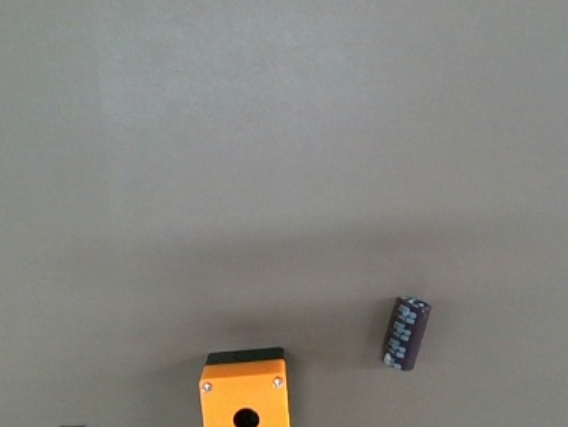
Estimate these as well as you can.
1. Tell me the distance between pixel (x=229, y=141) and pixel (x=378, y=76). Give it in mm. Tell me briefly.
Somewhere around 141 mm.
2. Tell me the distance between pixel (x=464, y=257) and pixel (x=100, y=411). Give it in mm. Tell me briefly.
Somewhere around 367 mm.
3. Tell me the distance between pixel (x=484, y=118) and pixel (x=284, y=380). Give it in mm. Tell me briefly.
Somewhere around 287 mm.
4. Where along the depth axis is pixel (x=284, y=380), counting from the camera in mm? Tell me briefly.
Looks like 477 mm.
